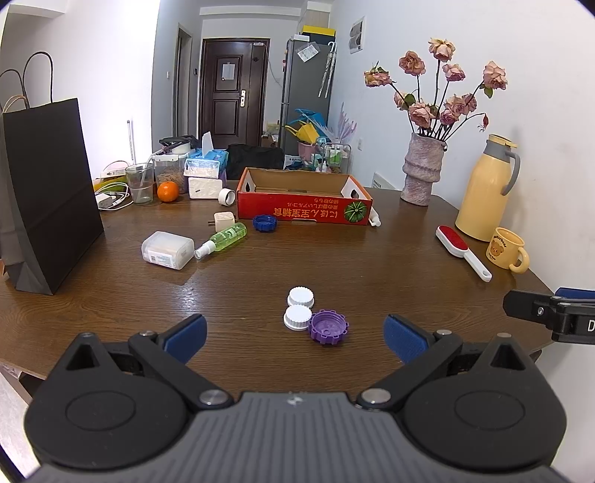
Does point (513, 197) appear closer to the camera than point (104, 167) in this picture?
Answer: yes
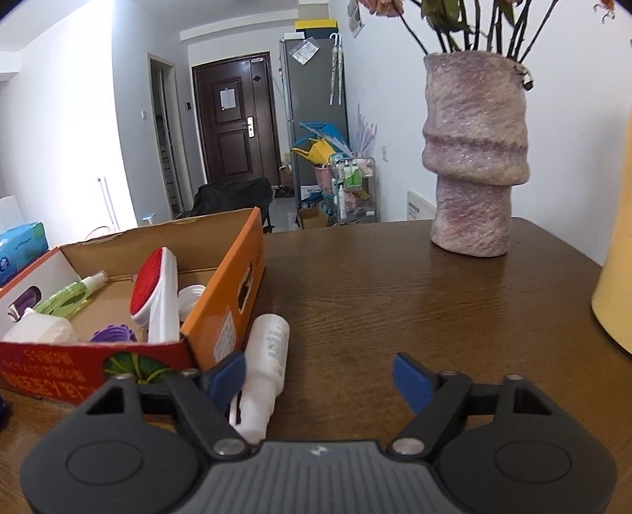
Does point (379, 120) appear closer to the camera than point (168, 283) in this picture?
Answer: no
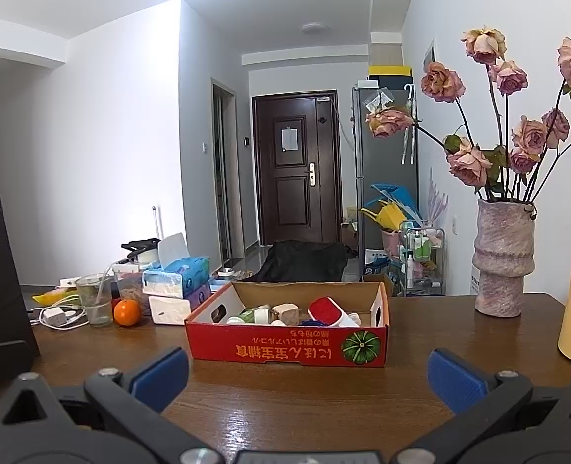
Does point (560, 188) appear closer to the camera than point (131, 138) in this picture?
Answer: yes
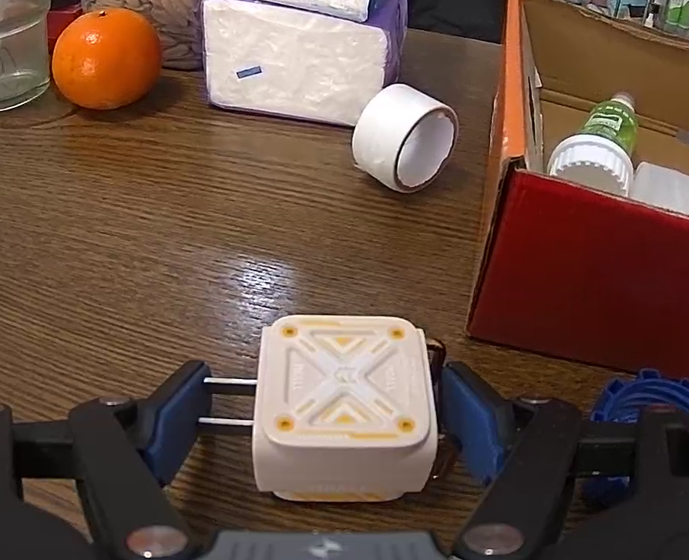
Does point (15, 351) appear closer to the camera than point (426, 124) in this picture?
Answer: yes
